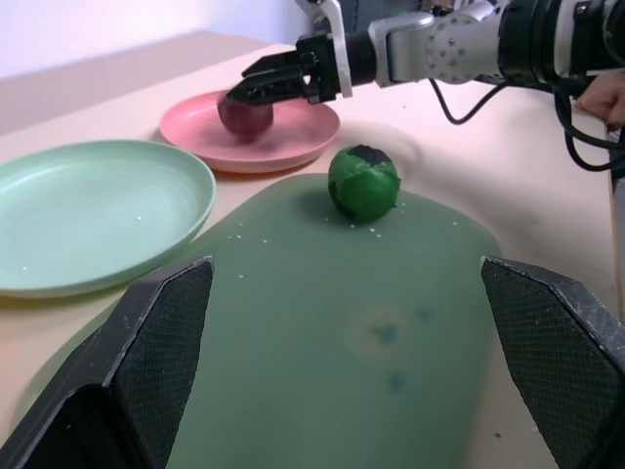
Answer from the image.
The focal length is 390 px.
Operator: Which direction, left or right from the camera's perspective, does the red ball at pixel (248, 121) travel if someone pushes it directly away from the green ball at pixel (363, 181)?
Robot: Left.
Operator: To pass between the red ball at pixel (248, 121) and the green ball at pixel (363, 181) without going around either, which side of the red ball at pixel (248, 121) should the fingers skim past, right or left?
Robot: Right.
